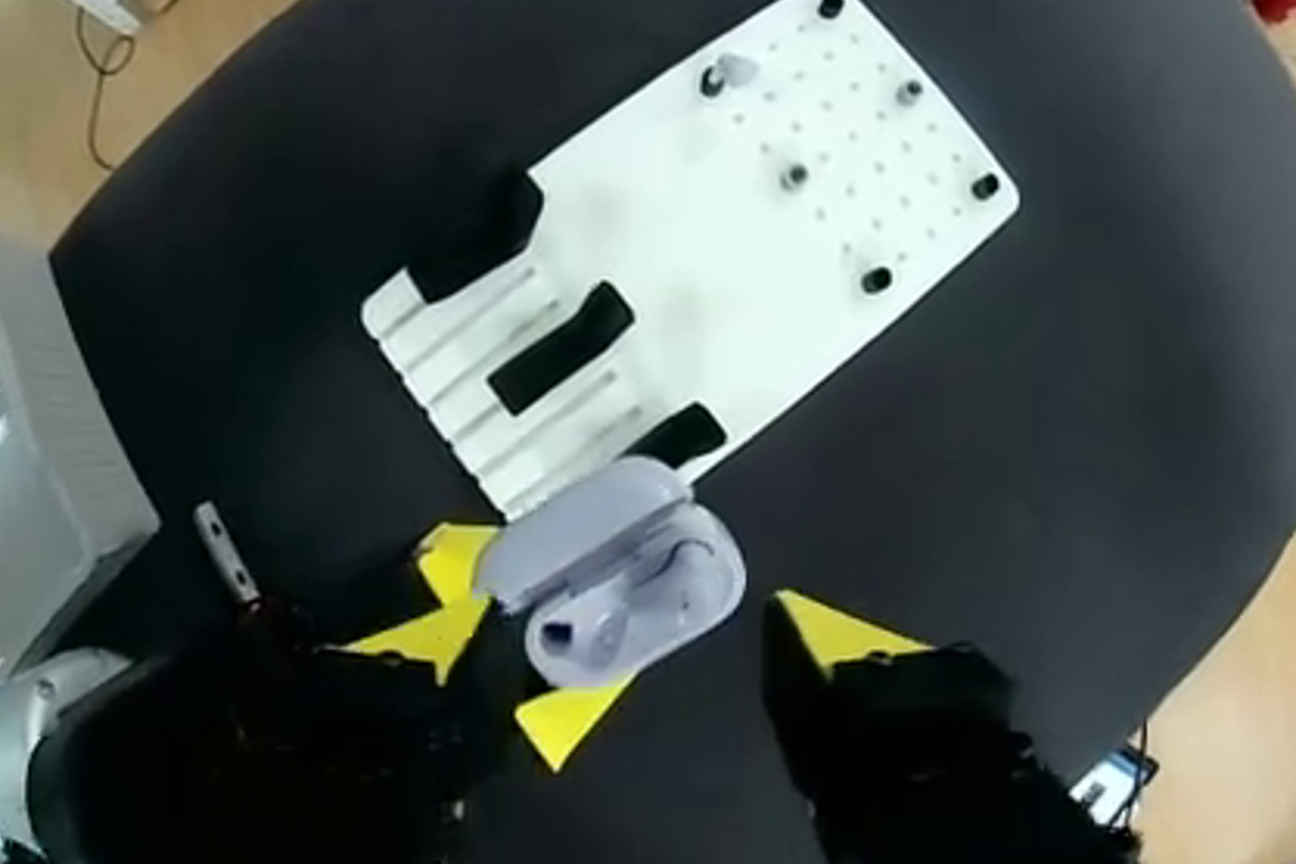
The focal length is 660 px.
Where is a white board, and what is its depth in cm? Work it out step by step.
Pixel: (741, 209)
Opposite edges: (585, 129), (800, 400)
Size in the image = sqrt((800 - 585)^2 + (400 - 129)^2) = 346 px
Real size: about 15.9 cm
Distance from the camera = focal length * real size / size in the image = 660 * 15.9 / 346 = 30.3 cm
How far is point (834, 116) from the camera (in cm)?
29.4
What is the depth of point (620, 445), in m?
0.291
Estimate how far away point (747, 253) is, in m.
0.292
